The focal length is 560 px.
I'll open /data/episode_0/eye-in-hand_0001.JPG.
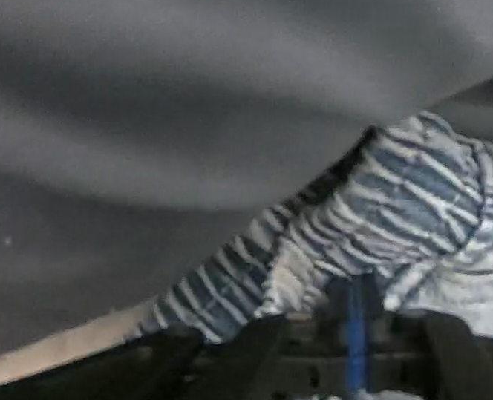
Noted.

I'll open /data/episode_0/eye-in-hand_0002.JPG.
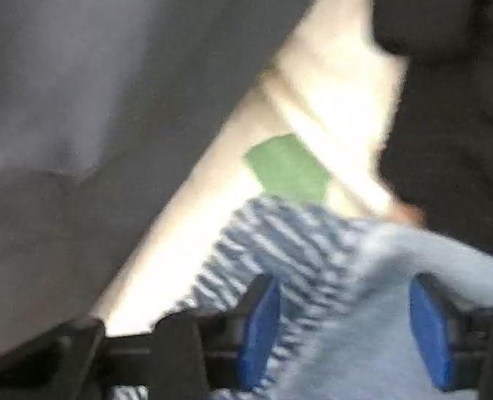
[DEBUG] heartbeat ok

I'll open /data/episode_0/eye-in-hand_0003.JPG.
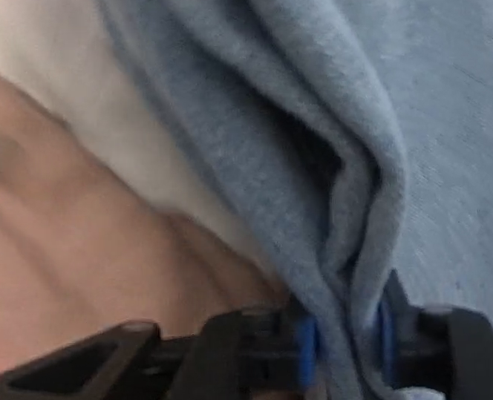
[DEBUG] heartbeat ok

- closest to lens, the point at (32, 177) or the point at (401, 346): the point at (401, 346)
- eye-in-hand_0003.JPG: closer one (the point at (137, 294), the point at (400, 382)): the point at (400, 382)
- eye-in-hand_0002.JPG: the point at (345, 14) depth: 8.1 inches
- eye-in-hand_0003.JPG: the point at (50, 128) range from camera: 6.4 inches
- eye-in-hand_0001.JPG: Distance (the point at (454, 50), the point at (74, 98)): 2.7 inches
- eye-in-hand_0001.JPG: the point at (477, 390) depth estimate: 2.8 inches
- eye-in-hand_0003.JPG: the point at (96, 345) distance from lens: 3.7 inches
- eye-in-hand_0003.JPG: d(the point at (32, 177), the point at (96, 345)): 3.3 inches
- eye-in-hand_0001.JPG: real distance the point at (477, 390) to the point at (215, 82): 2.4 inches
